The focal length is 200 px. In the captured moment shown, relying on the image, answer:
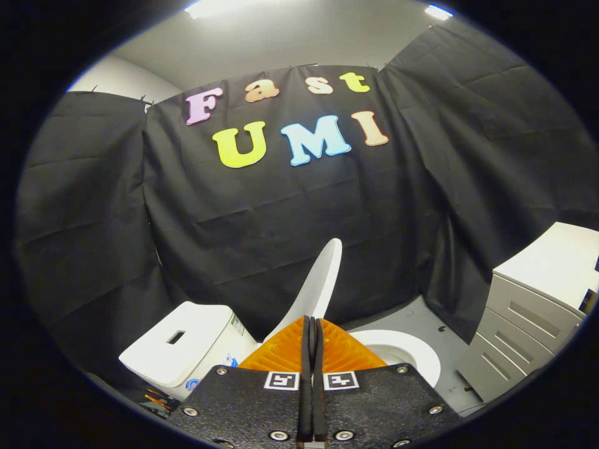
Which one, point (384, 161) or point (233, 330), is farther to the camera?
point (384, 161)

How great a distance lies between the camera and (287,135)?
112.4 cm

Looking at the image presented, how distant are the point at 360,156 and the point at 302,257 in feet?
2.536

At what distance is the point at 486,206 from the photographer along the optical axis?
65.4cm

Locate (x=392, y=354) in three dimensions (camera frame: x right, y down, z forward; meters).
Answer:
(0.218, 0.361, 0.360)

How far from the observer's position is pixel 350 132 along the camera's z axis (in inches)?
44.65

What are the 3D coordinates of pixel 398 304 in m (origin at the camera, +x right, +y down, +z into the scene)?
(0.667, 0.622, 1.181)

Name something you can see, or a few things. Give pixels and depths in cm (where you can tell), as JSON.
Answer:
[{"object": "white seat ring", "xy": [410, 355]}, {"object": "tank", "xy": [183, 343], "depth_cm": 31.6}, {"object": "white toilet lid", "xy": [319, 283]}, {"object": "grey drawer cabinet", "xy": [525, 330]}]

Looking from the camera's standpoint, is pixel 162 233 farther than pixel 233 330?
Yes

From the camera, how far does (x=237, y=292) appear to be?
1067 millimetres

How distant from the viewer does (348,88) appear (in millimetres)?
1139

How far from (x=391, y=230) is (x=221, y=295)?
110.1cm

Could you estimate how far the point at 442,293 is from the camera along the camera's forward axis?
38.15 inches

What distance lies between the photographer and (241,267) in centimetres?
107.6

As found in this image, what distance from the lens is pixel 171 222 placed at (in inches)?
40.06

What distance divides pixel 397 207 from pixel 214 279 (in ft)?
3.873

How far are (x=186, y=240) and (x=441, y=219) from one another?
1490 millimetres
